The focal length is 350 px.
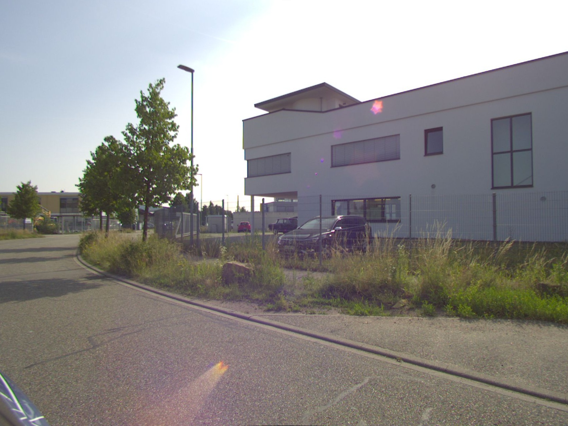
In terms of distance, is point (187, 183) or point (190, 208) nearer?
point (187, 183)

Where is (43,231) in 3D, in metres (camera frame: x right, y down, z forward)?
(-33.46, 2.49, 49.74)

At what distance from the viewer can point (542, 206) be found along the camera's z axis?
56.6 ft

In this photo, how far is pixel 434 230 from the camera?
20626mm

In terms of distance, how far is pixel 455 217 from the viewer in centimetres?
1991

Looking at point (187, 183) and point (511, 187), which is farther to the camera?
point (511, 187)

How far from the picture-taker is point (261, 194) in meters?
30.1

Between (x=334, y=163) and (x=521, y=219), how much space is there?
39.0ft

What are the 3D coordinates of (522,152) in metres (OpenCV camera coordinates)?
(13.07, -3.24, 19.26)

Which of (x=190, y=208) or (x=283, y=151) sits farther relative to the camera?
(x=283, y=151)

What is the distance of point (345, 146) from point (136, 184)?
17177 mm

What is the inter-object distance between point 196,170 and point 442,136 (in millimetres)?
15323

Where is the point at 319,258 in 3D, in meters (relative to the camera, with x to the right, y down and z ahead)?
(1.16, 1.45, 11.59)

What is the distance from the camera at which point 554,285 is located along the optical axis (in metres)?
6.15

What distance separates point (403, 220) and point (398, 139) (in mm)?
5013

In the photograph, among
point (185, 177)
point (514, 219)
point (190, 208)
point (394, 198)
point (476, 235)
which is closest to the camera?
point (185, 177)

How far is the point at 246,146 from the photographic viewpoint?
103ft

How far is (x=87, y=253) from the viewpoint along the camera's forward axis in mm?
15425

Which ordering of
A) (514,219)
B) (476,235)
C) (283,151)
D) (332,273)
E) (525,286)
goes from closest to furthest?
(525,286) → (332,273) → (514,219) → (476,235) → (283,151)

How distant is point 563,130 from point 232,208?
16.2 metres

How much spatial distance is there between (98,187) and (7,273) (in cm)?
620

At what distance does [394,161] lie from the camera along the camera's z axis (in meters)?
22.5

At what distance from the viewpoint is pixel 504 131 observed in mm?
19887
